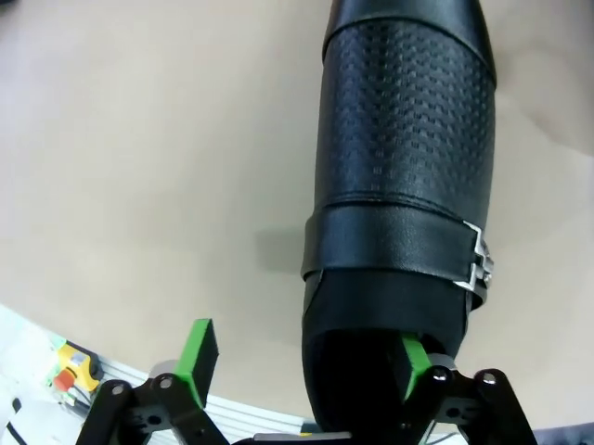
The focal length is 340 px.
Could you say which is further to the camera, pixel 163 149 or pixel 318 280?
pixel 163 149

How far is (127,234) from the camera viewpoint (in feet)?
0.767

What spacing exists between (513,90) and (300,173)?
0.429ft

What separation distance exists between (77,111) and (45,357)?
0.606 metres

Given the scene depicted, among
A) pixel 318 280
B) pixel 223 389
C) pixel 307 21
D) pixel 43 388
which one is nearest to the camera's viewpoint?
pixel 318 280

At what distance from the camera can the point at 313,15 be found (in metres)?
0.151

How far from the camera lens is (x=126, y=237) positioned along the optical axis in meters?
0.235

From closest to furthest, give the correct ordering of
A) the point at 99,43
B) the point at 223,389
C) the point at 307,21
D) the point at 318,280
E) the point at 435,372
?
1. the point at 435,372
2. the point at 318,280
3. the point at 307,21
4. the point at 99,43
5. the point at 223,389

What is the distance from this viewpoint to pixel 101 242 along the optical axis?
243mm

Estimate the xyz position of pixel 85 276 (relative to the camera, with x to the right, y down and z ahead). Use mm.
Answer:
(-192, 43, 265)

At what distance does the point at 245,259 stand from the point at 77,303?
20.6 cm

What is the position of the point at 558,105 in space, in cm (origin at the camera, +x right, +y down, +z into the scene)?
(14.7, -7.0, 14.0)

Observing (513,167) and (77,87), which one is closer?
(513,167)

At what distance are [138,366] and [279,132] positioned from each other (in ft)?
0.908

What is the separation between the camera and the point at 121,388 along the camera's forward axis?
0.087 metres

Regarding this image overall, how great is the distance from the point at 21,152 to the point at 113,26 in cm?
15.4

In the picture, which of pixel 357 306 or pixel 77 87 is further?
pixel 77 87

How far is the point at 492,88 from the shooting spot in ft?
0.389

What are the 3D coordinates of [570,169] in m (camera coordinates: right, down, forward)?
(0.163, -0.036, 0.151)

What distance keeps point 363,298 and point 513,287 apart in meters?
0.150

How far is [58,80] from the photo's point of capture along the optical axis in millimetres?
192

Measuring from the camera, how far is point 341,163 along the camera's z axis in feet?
0.386

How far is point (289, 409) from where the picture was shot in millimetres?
279
